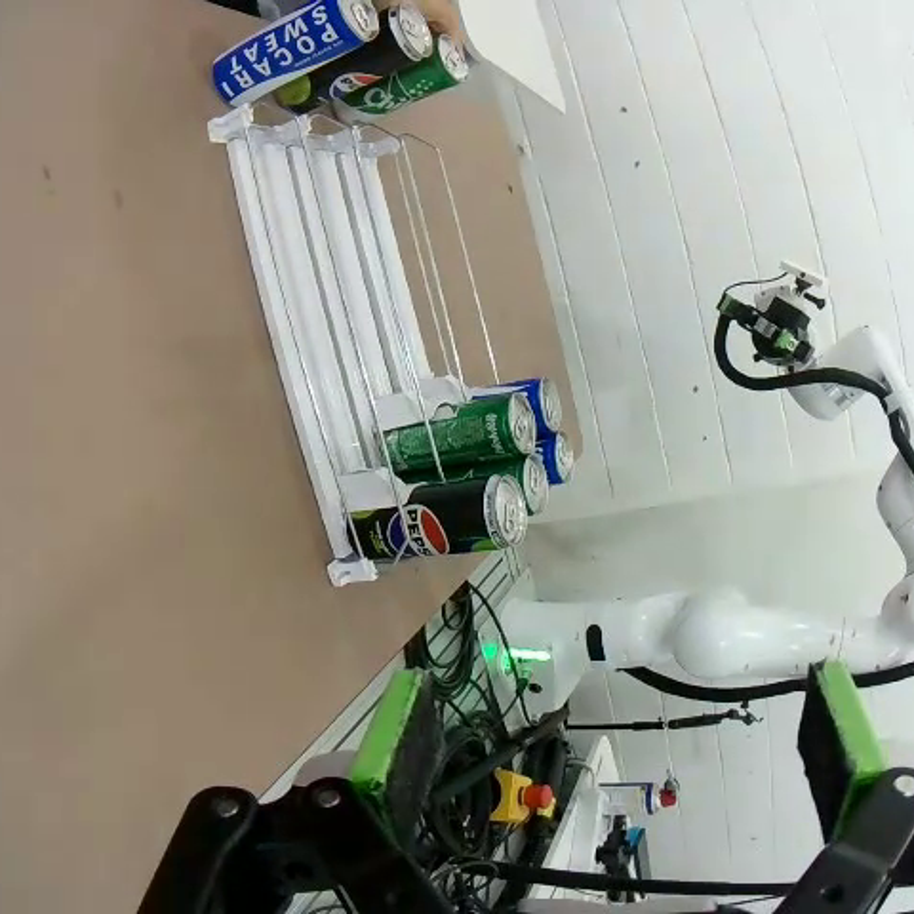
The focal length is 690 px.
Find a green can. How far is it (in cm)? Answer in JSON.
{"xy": [488, 429], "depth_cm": 54.3}
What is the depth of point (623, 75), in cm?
179.2
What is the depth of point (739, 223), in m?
1.812
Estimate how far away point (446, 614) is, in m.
0.948
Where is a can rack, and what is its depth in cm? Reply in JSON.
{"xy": [339, 309], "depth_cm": 57.0}
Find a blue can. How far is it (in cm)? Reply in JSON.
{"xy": [326, 29], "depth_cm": 41.0}
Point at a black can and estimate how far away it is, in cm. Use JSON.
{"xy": [475, 515], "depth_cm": 48.5}
